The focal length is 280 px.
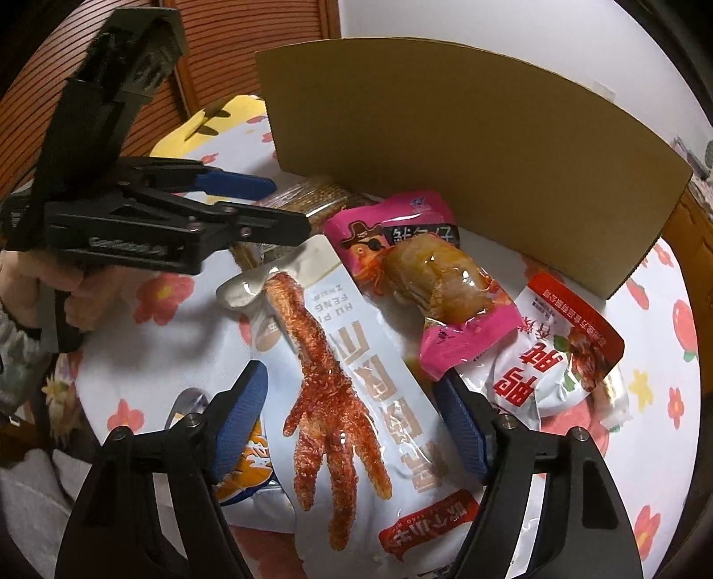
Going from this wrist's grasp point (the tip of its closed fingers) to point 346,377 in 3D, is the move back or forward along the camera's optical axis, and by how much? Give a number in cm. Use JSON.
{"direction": "back", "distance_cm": 2.1}

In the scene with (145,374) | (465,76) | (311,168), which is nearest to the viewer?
(465,76)

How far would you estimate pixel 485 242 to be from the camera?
0.552 feet

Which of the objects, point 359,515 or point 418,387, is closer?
point 359,515

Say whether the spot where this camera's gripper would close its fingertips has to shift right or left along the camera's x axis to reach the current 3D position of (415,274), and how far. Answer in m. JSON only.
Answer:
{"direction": "right", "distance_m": 0.029}

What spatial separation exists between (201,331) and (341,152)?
0.510ft

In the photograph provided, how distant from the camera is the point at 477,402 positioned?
83 mm

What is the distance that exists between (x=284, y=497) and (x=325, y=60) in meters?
0.235

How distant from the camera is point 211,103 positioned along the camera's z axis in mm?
526

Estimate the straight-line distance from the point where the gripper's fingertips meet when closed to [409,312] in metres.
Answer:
0.042

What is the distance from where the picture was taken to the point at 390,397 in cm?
10.5

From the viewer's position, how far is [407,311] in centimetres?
14.0

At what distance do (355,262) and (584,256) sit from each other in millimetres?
149

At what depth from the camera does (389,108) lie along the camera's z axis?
0.443ft

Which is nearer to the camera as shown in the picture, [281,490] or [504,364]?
[281,490]

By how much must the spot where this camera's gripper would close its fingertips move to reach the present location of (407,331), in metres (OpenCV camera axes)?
(0.028, -0.019, 0.005)

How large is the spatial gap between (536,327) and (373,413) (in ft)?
0.299

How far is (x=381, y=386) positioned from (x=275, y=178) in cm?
20.6

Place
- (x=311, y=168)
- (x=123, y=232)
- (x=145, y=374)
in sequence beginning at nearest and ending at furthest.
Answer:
1. (x=123, y=232)
2. (x=145, y=374)
3. (x=311, y=168)

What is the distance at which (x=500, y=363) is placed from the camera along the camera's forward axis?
4.53 inches

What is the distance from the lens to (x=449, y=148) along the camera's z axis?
13.6cm

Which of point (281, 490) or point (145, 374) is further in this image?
point (145, 374)

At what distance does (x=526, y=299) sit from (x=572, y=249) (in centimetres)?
5.8

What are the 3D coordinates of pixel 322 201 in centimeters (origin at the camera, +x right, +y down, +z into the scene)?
(-1.8, -6.2, 17.4)

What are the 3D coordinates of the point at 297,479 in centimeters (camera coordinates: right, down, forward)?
(-2.0, 7.1, 8.7)

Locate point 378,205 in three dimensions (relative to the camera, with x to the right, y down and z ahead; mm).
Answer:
(17, -53, 156)

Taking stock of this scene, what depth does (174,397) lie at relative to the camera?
0.116 m
